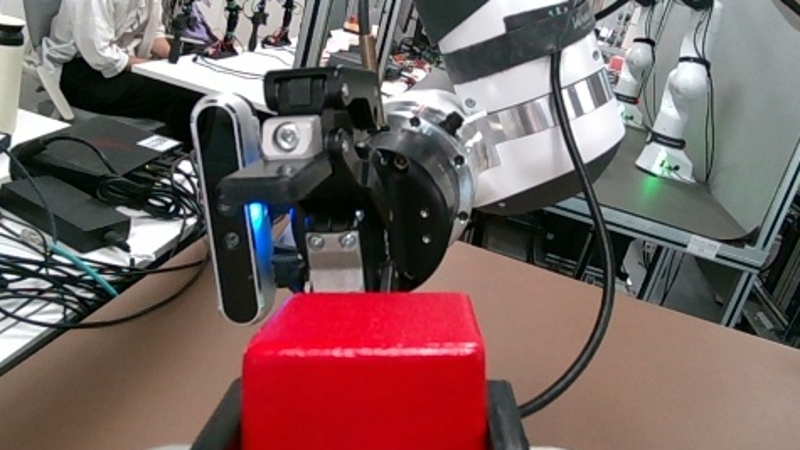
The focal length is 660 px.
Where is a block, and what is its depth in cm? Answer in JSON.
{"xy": [361, 432], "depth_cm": 12.8}
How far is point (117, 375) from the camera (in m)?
0.670
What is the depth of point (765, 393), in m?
1.026
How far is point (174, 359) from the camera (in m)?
0.717
